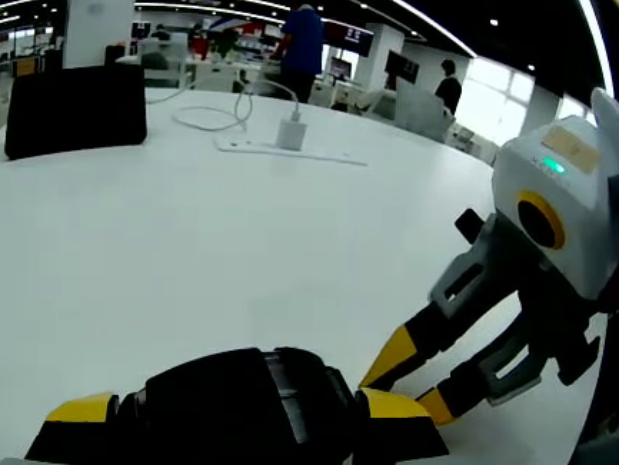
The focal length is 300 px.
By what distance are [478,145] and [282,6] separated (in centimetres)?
460.7

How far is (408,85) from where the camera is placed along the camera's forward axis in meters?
1.588

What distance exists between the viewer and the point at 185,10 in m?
4.647

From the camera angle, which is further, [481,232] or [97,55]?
[97,55]

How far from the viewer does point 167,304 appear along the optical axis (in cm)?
18.1

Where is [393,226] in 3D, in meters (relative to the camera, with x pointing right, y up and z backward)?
(0.109, 0.008, -0.383)

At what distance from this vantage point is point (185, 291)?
0.642ft

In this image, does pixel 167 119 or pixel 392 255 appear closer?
pixel 392 255

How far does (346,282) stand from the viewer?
0.848 feet

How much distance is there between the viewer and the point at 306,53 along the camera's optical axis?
256.2 centimetres

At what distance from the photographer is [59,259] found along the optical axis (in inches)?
6.80

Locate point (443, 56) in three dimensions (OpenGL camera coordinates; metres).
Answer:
(3.066, 3.733, -5.322)

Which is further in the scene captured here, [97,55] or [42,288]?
[97,55]

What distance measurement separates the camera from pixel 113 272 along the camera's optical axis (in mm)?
185

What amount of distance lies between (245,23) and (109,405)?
6.627 meters

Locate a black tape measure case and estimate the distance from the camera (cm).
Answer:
[240, 435], 6.5 cm

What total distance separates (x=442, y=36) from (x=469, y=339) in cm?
654.3

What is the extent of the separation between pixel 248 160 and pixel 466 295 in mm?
351
